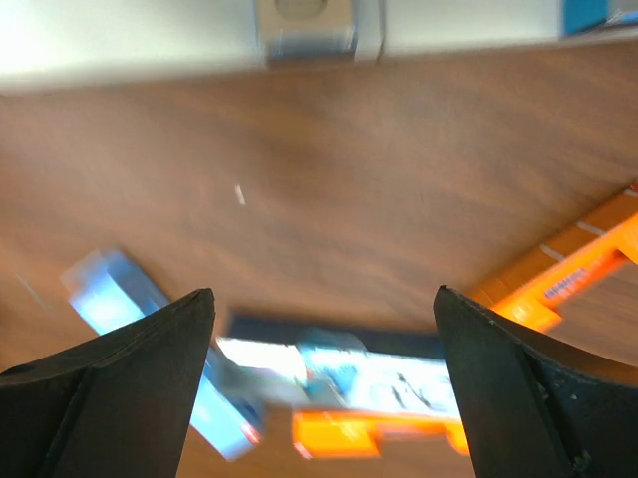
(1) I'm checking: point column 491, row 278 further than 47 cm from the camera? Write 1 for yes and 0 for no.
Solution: 0
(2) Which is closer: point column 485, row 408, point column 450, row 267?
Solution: Point column 485, row 408
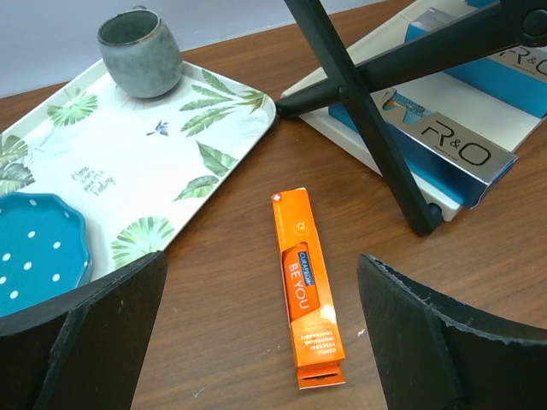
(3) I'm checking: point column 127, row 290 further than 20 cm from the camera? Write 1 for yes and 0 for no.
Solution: 0
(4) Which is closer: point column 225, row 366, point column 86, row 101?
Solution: Point column 225, row 366
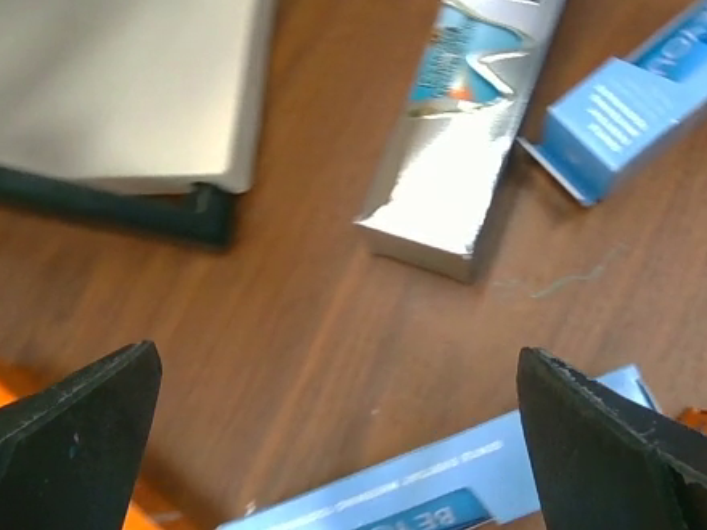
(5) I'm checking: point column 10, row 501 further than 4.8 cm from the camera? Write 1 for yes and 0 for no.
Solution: 1
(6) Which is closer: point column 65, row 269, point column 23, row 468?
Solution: Point column 23, row 468
